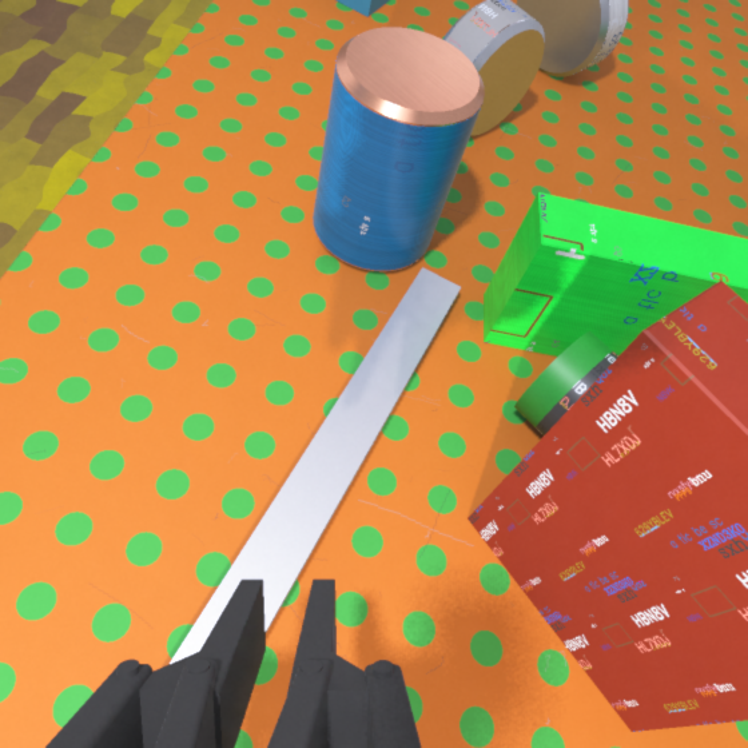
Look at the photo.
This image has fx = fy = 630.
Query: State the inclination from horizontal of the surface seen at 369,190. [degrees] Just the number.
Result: 90
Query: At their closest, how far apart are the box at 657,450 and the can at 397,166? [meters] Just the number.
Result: 0.141
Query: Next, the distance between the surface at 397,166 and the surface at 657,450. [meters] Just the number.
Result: 0.187
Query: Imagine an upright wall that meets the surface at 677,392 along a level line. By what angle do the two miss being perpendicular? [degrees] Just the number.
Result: 90
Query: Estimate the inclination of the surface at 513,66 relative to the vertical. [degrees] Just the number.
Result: 0
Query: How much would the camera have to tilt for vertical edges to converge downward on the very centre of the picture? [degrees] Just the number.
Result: 34
